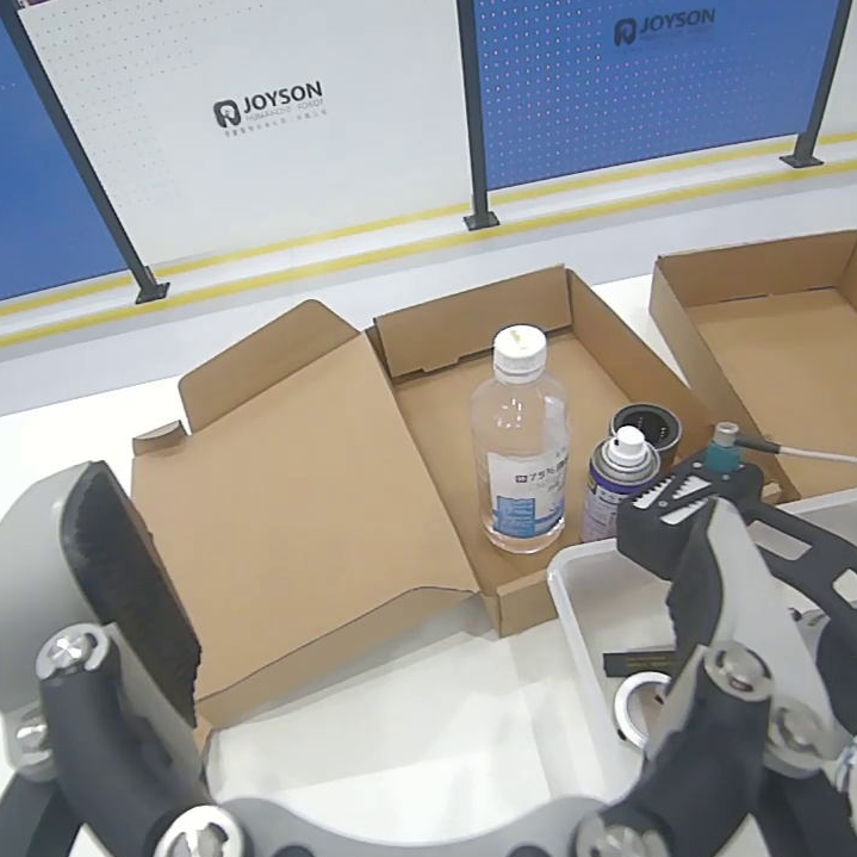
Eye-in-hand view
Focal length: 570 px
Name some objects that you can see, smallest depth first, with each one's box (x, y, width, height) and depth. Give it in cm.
white tape roll: [614, 671, 57, 80]; 35.3 cm
clear plastic bottle: [471, 325, 99, 229]; 35.3 cm
spray can: [582, 426, 78, 116]; 36.4 cm
open cardboard box: [131, 267, 581, 459]; 45.6 cm

